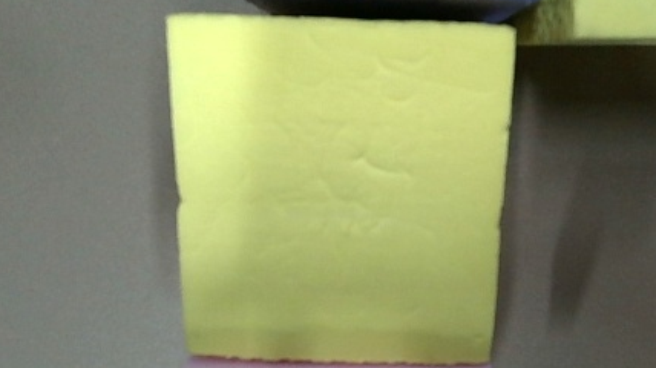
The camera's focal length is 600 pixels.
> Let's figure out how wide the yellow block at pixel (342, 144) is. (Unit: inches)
2
